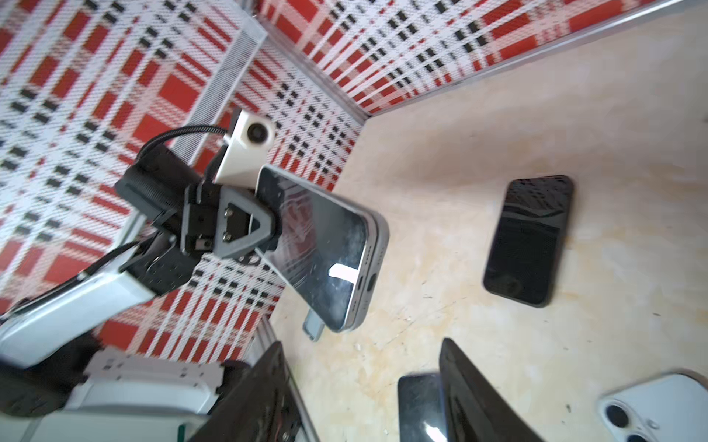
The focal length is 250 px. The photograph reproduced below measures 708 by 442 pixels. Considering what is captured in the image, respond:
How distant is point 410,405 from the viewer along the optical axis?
0.324 meters

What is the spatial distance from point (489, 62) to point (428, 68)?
0.143 metres

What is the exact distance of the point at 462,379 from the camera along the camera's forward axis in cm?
7.7

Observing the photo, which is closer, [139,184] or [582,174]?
[139,184]

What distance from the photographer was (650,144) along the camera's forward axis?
0.853 feet

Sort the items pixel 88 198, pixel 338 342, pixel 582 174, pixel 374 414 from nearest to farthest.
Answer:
pixel 582 174 → pixel 374 414 → pixel 338 342 → pixel 88 198

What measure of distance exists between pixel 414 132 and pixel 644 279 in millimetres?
474

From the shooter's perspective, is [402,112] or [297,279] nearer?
[297,279]

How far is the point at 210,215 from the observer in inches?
9.46

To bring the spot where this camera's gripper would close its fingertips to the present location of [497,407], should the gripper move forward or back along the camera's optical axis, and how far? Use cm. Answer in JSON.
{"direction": "back", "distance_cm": 3.0}

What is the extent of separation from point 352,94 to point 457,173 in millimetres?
551

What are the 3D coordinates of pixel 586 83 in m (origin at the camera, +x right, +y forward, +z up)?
(0.311, 0.339, 0.170)

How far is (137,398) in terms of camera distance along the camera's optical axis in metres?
0.392

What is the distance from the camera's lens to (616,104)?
30.0cm

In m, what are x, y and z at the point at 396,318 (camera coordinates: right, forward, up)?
(0.062, 0.411, -0.159)

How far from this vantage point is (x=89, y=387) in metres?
0.354

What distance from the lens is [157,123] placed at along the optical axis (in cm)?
63.1

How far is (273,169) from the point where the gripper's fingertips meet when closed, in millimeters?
164

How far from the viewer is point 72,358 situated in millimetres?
356

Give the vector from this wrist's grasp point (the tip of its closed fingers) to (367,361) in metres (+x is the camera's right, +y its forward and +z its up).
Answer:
(0.016, 0.323, -0.179)

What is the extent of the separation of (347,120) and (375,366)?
755 mm

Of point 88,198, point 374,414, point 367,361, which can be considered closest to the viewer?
point 374,414

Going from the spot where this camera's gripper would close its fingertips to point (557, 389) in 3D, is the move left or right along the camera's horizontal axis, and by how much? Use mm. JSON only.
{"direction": "right", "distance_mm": 189}

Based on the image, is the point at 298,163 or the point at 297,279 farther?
the point at 298,163

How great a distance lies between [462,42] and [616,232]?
45.8 cm

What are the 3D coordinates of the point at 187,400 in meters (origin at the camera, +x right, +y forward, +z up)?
(-0.296, 0.426, -0.297)

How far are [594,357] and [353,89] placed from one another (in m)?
0.825
